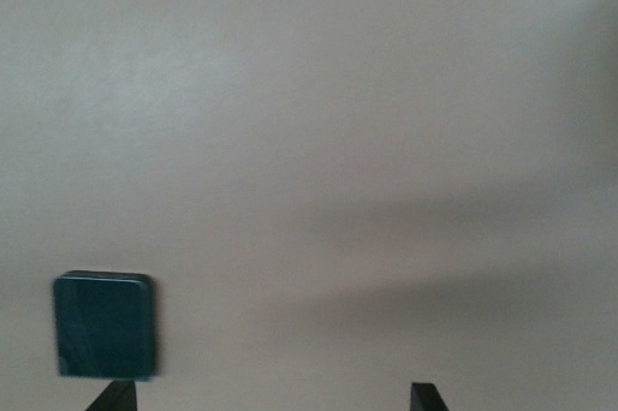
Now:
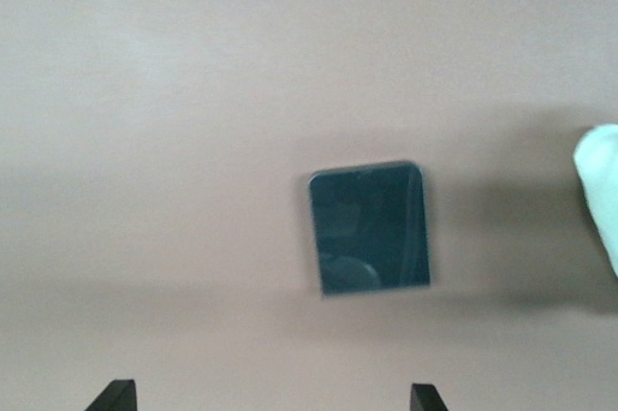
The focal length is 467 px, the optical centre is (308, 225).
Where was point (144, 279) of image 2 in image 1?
[318, 196]
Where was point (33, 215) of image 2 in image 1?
[205, 153]
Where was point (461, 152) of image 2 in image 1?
[601, 17]
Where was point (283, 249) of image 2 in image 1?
[446, 142]
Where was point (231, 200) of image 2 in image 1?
[393, 102]
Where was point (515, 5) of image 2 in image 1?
out of view
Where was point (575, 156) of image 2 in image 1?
out of view
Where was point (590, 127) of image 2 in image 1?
out of view
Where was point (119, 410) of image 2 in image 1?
on the gripper
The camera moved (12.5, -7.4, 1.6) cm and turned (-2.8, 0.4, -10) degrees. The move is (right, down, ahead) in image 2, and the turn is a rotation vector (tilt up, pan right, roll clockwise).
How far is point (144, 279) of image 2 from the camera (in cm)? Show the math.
Same point in image 1: (318, 196)
Lens distortion: small
With the camera's turn undone = (318, 196) rotated by (2.8, -0.4, 10) degrees = (322, 175)
Disparity in x = 322 - 144 = 178 px
Pixels from centre = 322 - 308 = 14 px
Depth = (focal length * move right - pixels from centre * move ahead) / disparity = (467 * 12.5 - 14 * 1.6) / 178 = (5837.5 - 22.4) / 178 = 5815.1 / 178 = 32.7 cm
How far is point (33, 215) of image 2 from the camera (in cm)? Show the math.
Same point in image 1: (205, 153)
Lens distortion: small
With the camera's turn undone = (205, 153) rotated by (2.8, -0.4, 10) degrees = (217, 112)
Disparity in x = 217 - 33 = 184 px
Pixels from centre = 217 - 308 = -91 px
Depth = (focal length * move right - pixels from centre * move ahead) / disparity = (467 * 12.5 - (-91) * 1.6) / 184 = (5837.5 - (-145.6)) / 184 = 5983.1 / 184 = 32.5 cm
